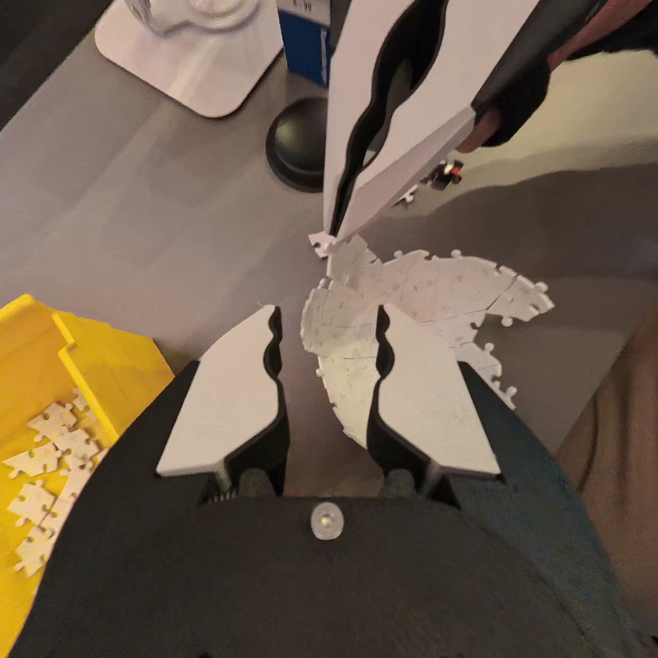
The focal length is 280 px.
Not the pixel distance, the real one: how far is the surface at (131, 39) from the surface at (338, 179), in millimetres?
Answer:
About 332 millimeters.
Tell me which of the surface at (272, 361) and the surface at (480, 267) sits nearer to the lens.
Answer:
The surface at (272, 361).
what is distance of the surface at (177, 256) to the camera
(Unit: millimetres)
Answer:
About 249 millimeters.
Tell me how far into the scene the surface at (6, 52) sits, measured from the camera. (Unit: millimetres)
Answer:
About 274 millimeters.
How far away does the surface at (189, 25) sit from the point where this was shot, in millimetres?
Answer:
About 268 millimeters.
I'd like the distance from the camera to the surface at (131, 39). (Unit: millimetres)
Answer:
About 268 millimeters.
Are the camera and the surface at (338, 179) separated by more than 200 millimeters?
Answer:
Nope.
